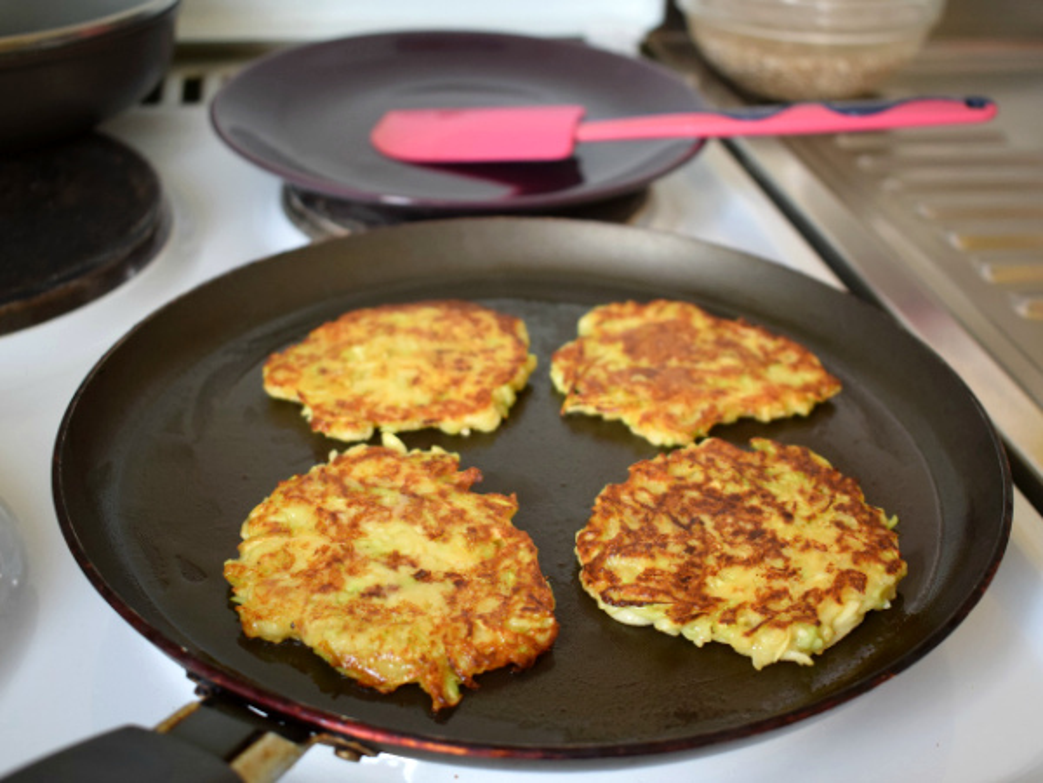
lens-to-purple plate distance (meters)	0.710
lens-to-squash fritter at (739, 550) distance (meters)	0.460
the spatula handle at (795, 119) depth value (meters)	0.591
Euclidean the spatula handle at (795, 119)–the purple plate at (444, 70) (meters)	0.191
